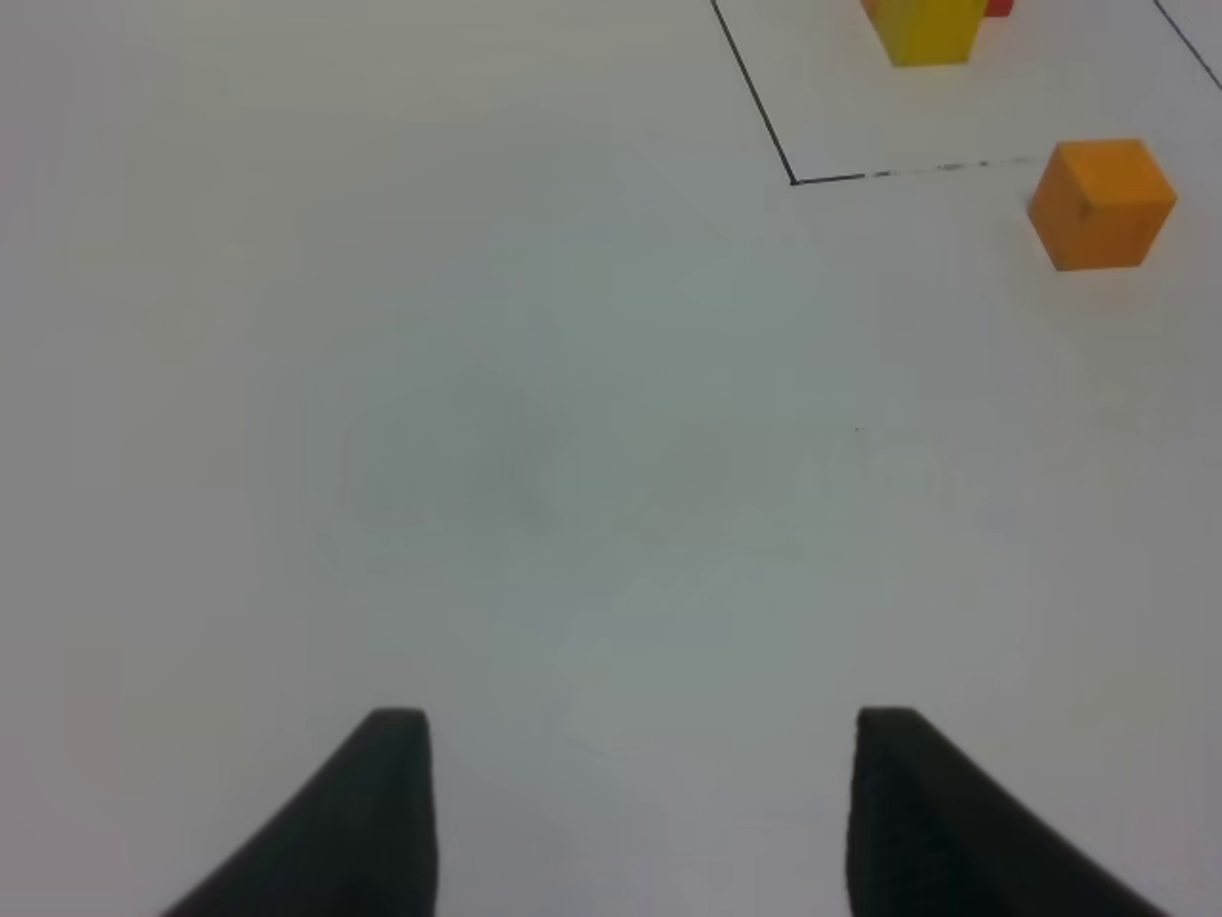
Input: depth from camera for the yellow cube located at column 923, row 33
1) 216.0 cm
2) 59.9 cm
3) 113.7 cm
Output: 2
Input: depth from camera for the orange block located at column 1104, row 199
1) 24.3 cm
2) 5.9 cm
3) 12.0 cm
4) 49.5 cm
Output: 4
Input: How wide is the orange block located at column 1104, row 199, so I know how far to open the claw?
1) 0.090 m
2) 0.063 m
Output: 2
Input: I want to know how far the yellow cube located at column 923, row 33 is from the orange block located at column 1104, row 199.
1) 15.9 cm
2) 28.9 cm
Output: 1
